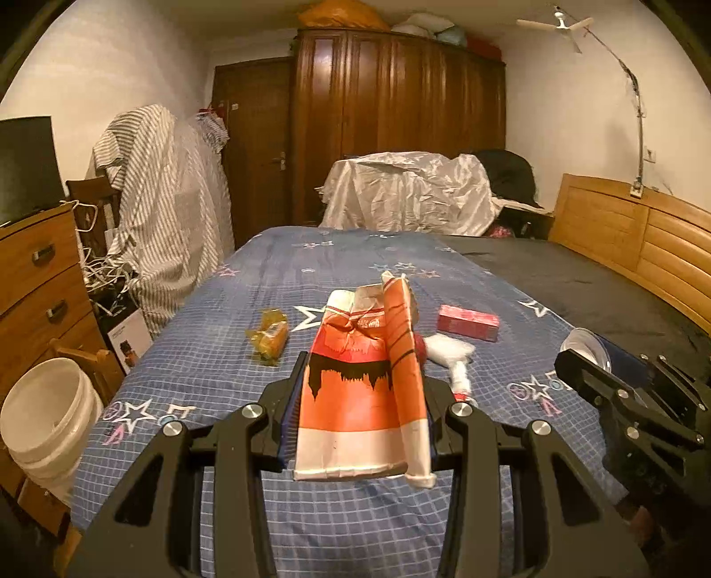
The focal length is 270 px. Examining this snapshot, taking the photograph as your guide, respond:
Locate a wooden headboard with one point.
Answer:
(644, 240)

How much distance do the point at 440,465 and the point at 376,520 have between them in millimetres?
195

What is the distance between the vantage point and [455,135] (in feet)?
6.22

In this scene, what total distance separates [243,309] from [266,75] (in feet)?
8.52

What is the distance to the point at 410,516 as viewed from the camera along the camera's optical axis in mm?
183

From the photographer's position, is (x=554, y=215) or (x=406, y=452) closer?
(x=406, y=452)

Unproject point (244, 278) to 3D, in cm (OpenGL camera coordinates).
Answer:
(-30.1, 4.5, -67.6)

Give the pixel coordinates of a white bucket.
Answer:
(44, 418)

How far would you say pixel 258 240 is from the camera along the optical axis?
103.4cm

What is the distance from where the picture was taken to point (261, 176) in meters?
2.29

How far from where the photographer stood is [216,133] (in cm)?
181.9

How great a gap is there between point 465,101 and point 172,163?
2.25 m

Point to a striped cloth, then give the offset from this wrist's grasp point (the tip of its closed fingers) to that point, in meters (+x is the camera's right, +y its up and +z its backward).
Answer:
[151,209], offset (-0.986, 0.445, -0.845)

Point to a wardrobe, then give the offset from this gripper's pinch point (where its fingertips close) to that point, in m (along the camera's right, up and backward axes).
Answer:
[395, 120], offset (0.294, 1.406, -1.681)

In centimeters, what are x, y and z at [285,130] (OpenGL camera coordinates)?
(-67.7, 153.3, -214.5)

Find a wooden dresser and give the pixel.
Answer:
[40, 276]

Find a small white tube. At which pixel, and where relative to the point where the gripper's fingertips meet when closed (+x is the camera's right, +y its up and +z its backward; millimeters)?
[460, 377], offset (138, -77, -209)

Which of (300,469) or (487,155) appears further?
(487,155)

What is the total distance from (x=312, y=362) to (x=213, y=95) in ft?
9.93

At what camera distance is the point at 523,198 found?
1563 mm

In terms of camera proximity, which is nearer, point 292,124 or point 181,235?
point 181,235

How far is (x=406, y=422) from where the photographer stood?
0.230 feet

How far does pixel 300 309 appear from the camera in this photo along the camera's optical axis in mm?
547
